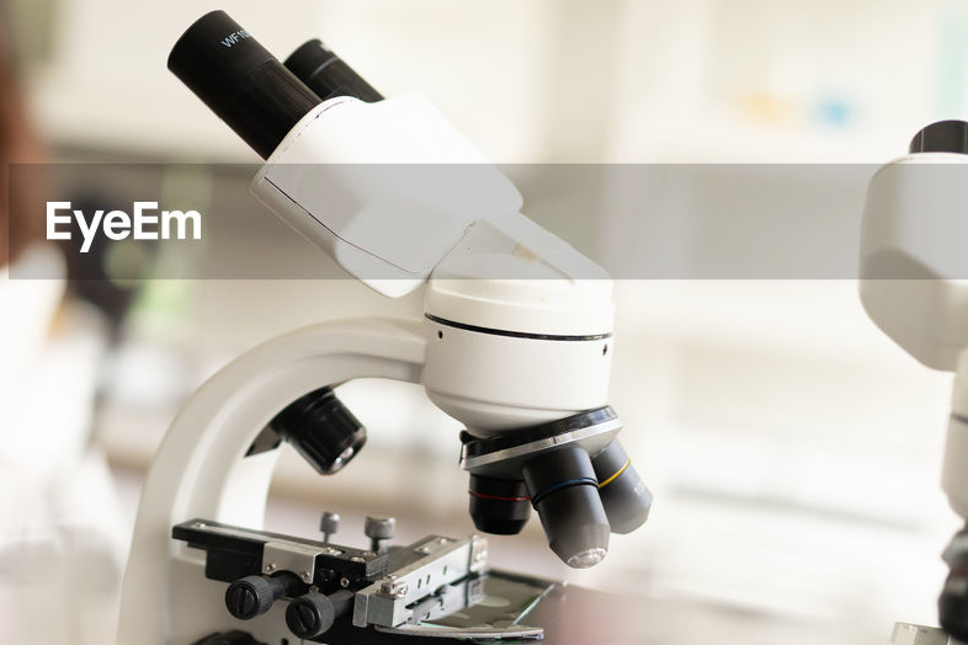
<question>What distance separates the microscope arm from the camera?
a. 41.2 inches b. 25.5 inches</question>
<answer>a</answer>
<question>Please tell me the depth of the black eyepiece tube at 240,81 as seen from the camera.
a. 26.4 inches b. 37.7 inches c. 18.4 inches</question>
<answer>b</answer>
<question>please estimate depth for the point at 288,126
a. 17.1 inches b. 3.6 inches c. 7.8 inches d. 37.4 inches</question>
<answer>d</answer>
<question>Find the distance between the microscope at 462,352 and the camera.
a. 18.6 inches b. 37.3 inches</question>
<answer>b</answer>
